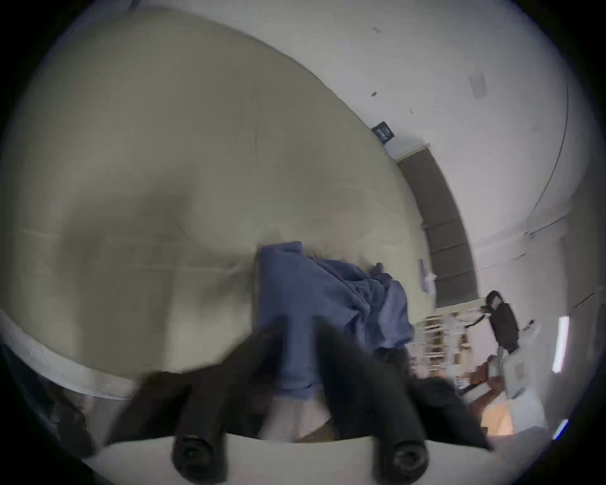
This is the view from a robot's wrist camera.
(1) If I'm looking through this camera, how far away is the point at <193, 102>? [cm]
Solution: 16.4 centimetres.
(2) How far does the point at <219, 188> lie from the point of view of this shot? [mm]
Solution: 170 millimetres.
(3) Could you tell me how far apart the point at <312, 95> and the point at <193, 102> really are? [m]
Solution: 0.480 metres.
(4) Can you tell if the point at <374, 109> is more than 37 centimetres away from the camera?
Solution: Yes.
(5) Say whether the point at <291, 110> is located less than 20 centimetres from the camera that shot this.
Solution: No.
